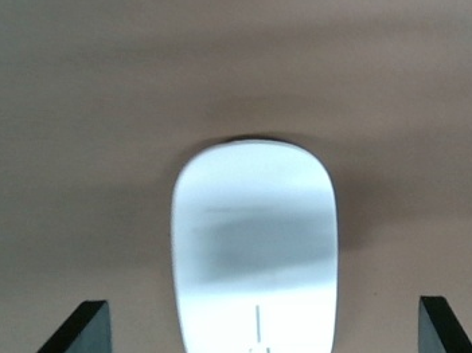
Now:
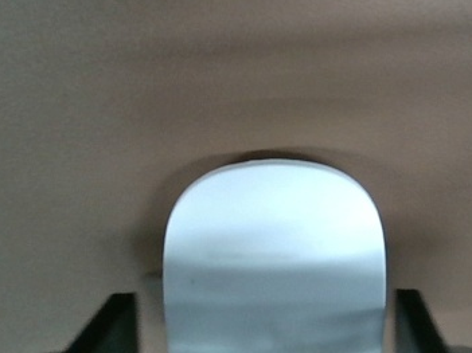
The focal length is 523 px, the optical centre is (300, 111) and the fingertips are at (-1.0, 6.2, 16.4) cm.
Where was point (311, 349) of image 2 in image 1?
[282, 283]
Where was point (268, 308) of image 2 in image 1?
[249, 249]
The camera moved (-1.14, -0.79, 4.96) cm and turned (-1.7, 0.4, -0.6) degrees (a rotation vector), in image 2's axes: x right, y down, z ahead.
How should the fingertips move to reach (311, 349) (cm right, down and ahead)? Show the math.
Match in image 1: (282, 283)
Lens distortion: small
Without the rotation = (282, 283) rotated by (1.7, -0.4, 0.6) degrees = (277, 266)
Parallax in y = 266 - 349 = -83 px
Pixels from centre = 266 - 111 = 155 px
Depth = (focal length × move down - pixels from centre × move ahead) / parallax = (523 × (-0.79) - 155 × 4.96) / (-83) = (-413.17 - 768.8) / (-83) = -1181.97 / (-83) = 14.2 cm
Right of the camera = (x - centre x) × depth / focal length = (311 - 300) × 14.2 / 523 = 0.3 cm
Down from the camera = (y - centre y) × depth / focal length = (349 - 111) × 14.2 / 523 = 6.5 cm
Offset = (right, down, depth) - fingertips = (0.3, 6.5, 14.2) - (-1.0, 6.2, 16.4) = (1.3, 0.3, -2.2) cm
Between the fingers? yes
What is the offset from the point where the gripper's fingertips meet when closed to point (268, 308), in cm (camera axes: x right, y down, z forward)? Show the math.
Match in image 1: (249, 249)
Lens distortion: small
Without the rotation = (249, 249) rotated by (1.7, -0.4, 0.6) degrees = (244, 232)
Parallax in y = 232 - 308 = -76 px
Pixels from centre = 232 - 111 = 121 px
Depth = (focal length × move down - pixels from centre × move ahead) / parallax = (523 × (-0.79) - 121 × 4.96) / (-76) = (-413.17 - 600.16) / (-76) = -1013.33 / (-76) = 13.3 cm
Right of the camera = (x - centre x) × depth / focal length = (268 - 300) × 13.3 / 523 = -0.8 cm
Down from the camera = (y - centre y) × depth / focal length = (308 - 111) × 13.3 / 523 = 5.0 cm
Offset = (right, down, depth) - fingertips = (-0.8, 5.0, 13.3) - (-1.0, 6.2, 16.4) = (0.2, -1.2, -3.1) cm
Between the fingers? maybe
